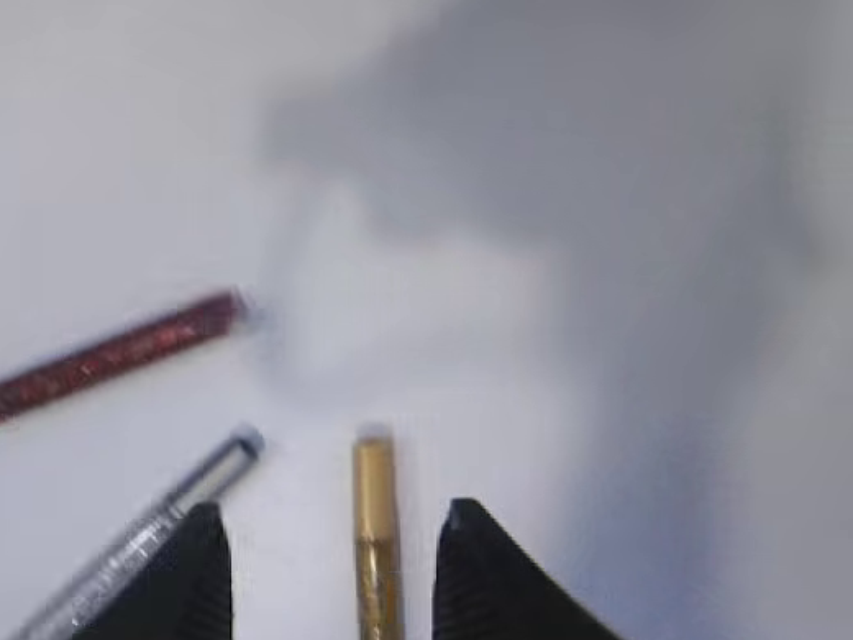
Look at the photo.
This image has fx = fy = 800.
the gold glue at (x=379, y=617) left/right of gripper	Right.
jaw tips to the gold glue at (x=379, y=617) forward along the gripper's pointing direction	104 millimetres.
